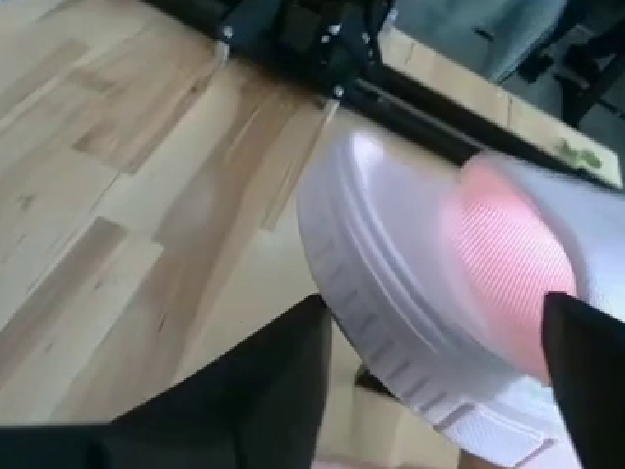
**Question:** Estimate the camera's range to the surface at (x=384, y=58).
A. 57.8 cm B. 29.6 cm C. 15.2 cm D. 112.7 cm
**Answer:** A. 57.8 cm

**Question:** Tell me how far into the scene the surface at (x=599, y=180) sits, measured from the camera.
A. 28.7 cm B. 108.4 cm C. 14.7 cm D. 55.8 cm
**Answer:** D. 55.8 cm

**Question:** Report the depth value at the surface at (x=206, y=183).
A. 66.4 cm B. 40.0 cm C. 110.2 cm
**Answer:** B. 40.0 cm

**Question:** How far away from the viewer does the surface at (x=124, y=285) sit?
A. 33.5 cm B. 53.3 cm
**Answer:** A. 33.5 cm

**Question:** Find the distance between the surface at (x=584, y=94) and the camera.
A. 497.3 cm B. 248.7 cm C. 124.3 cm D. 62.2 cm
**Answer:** B. 248.7 cm

